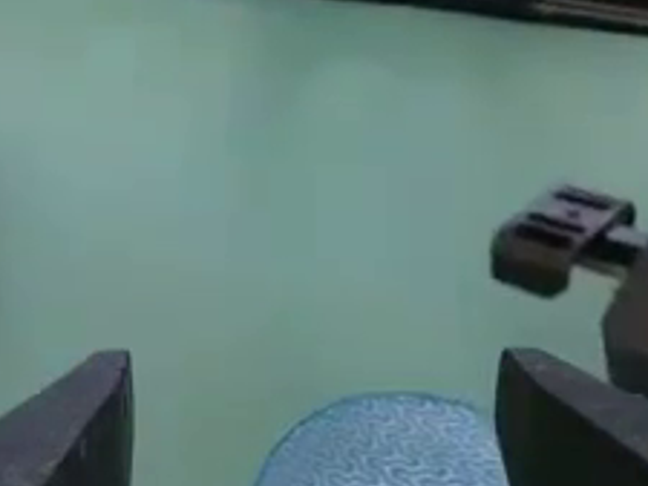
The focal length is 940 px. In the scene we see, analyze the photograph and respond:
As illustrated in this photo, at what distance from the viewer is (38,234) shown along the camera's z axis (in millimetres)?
443

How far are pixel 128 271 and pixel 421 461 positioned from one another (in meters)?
0.178

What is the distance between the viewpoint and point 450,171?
21.47 inches

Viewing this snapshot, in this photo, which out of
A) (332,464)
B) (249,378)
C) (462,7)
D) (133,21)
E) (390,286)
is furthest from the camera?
(462,7)

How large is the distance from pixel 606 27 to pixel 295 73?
0.831 ft

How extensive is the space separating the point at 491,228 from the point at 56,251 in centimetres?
23.2

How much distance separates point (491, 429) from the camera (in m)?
0.339

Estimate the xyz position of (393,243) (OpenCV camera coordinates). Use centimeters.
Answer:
(3.4, 0.0, 49.1)

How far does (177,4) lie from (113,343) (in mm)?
294

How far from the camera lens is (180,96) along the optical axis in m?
0.545

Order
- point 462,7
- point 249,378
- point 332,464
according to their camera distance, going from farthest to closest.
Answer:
point 462,7 → point 249,378 → point 332,464

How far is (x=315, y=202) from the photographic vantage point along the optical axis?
501 millimetres

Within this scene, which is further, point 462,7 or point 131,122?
point 462,7

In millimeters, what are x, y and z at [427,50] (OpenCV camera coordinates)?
(67, -130, 635)

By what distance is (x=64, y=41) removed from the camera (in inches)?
22.04

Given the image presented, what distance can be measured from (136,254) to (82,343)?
2.43 inches

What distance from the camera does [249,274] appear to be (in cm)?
45.4

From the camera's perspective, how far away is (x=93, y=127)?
509mm

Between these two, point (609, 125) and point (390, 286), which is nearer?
point (390, 286)

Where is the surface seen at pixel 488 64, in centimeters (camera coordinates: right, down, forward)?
(10.8, -12.0, 63.7)

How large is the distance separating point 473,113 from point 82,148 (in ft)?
0.802

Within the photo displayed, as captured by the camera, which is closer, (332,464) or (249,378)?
(332,464)

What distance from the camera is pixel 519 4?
675 mm
